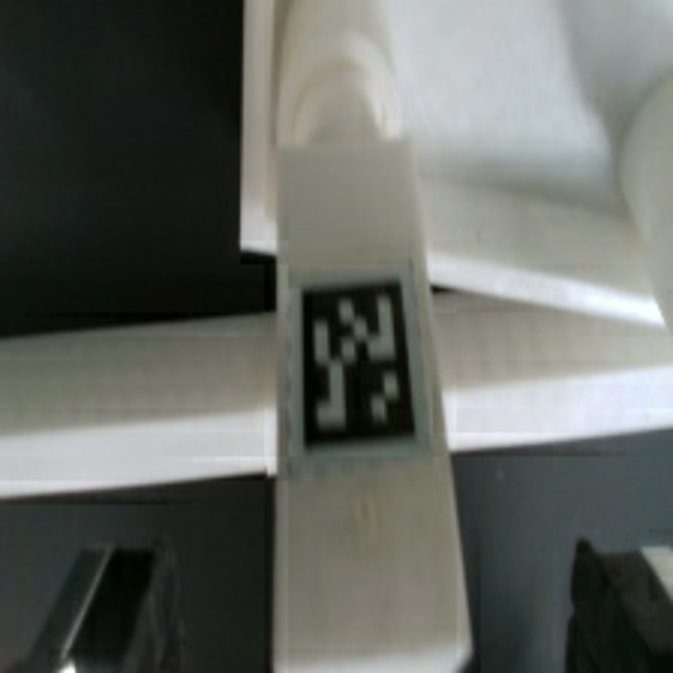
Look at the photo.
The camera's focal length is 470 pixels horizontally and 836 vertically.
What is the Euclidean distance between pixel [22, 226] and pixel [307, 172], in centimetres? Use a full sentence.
distance from pixel [22, 226] to pixel [307, 172] is roughly 12.5 centimeters
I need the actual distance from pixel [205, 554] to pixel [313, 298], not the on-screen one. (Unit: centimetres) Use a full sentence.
The direct distance between pixel [205, 554] and pixel [313, 298] works out to 19.3 centimeters.
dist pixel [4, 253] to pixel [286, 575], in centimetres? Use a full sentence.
Going straight from pixel [4, 253] to pixel [286, 575] covers 15.3 centimeters.
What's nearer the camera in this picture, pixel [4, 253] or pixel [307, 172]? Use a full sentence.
Between pixel [4, 253] and pixel [307, 172], the one closer to the camera is pixel [307, 172].
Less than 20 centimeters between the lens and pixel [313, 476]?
Yep
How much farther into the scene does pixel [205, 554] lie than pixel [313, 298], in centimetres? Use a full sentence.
In this image, pixel [205, 554] is behind pixel [313, 298] by roughly 16.5 centimeters.
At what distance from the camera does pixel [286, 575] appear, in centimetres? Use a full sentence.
Pixel [286, 575] sits 7.7 centimeters from the camera.
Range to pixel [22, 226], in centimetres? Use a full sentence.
The distance from the camera to pixel [22, 226] is 16.8 centimeters.
